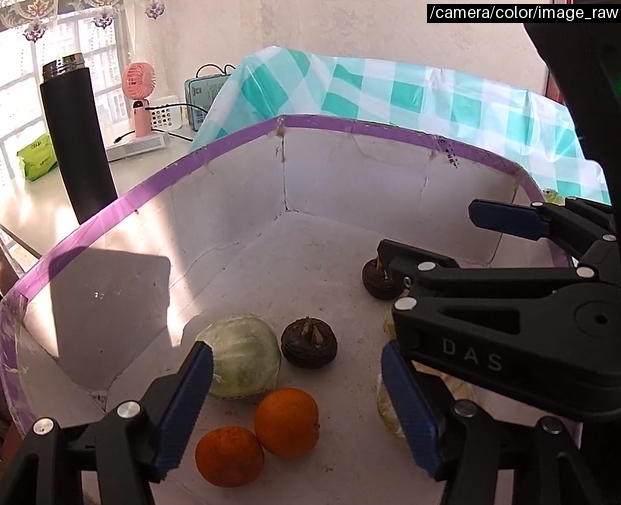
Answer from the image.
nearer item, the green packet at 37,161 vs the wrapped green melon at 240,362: the wrapped green melon
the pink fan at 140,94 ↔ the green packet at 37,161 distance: 30.1 centimetres
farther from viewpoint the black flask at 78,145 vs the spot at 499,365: the black flask at 78,145
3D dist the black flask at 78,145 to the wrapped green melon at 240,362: 31.5 centimetres
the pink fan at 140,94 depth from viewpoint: 56.3 centimetres
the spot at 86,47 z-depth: 74.5 centimetres
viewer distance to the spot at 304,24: 84.2 centimetres
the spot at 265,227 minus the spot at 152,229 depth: 13.5 centimetres
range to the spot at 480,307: 8.1 centimetres
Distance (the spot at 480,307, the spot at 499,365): 1.8 centimetres
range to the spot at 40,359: 12.2 centimetres
